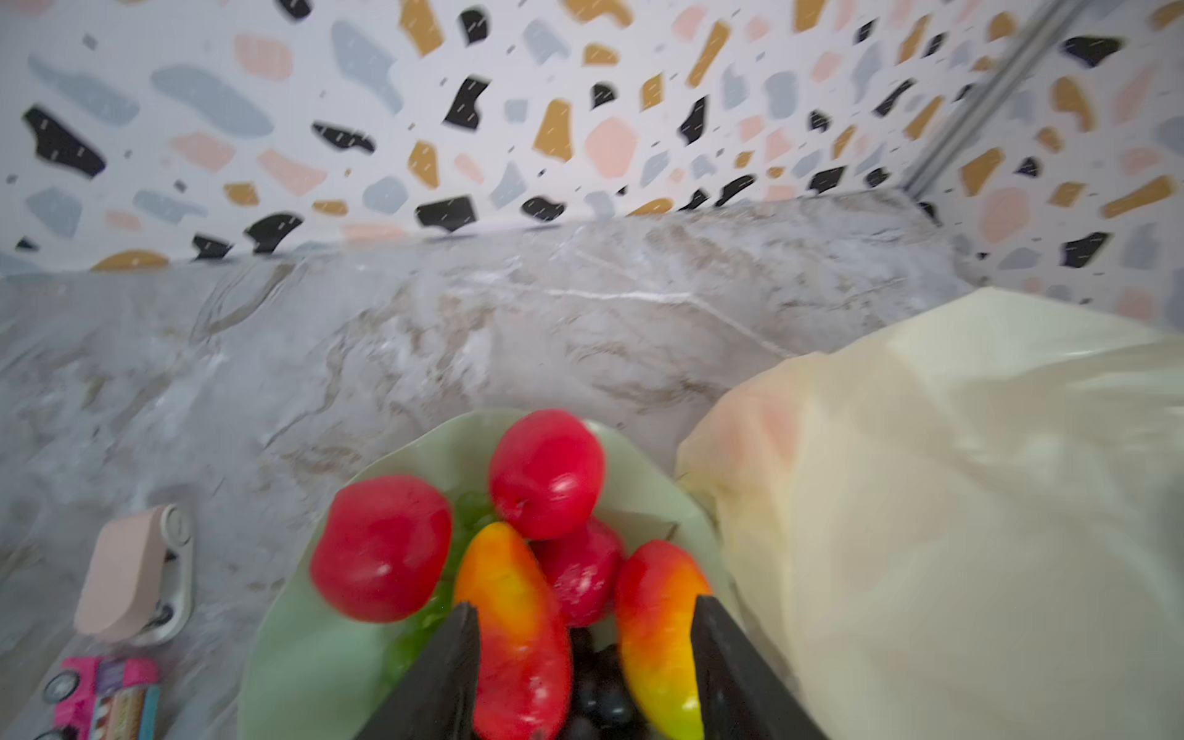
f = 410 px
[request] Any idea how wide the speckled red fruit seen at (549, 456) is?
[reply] 0.058 metres
